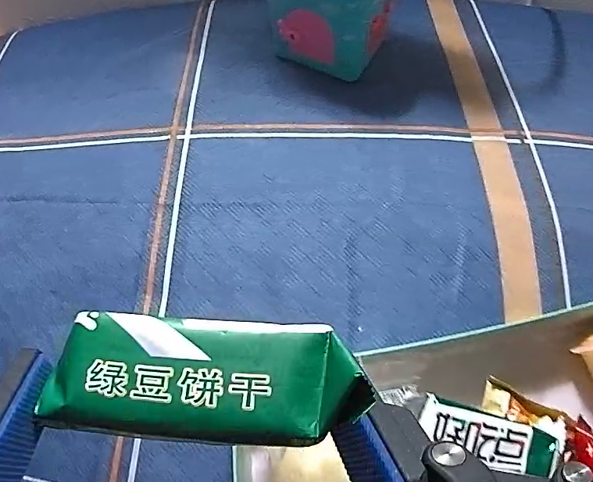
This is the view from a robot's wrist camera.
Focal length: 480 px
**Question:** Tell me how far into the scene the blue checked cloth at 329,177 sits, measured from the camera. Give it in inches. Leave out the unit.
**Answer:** 11.4

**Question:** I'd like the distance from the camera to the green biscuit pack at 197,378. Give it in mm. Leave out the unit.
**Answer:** 94

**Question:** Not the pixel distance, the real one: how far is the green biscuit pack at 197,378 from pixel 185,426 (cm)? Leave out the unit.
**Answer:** 1.0

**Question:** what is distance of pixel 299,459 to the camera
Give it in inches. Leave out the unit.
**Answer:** 7.1

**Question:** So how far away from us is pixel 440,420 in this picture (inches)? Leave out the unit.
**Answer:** 6.7

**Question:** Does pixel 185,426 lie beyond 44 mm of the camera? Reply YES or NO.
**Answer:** YES

